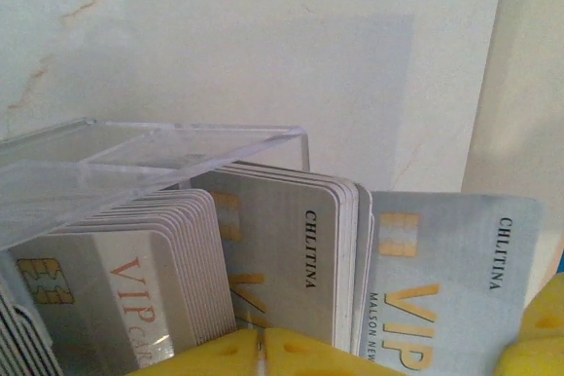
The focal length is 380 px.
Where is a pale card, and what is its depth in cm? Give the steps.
Position in the image: (452, 282)
Opposite edges: (355, 307), (521, 319)
Span in pixels = sqrt((521 - 355)^2 + (319 - 307)^2) = 166 px
Physical span ≈ 4.1 cm
Depth = focal length * physical span / span in pixels = 380 * 4.1 / 166 = 9.4 cm
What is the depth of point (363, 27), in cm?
22.1
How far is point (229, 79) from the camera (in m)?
0.15
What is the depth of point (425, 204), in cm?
8.6
